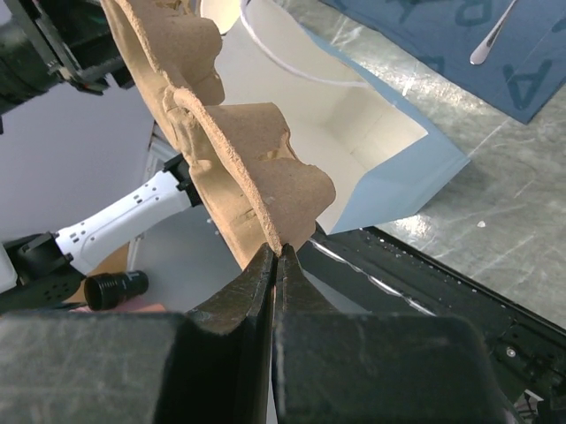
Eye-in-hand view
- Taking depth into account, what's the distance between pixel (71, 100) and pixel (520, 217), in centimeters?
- Straight line: 78.9 cm.
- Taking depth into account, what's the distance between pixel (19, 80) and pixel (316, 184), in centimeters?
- Straight line: 29.8 cm.
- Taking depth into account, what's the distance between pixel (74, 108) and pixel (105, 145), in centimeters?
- Straight line: 10.4 cm.
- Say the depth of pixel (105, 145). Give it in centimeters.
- Approximately 76.7 cm.
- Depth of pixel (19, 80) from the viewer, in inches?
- Pixel (19, 80) sits about 11.8 in away.
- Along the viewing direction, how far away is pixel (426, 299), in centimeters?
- The camera is 50.5 cm from pixel (426, 299).
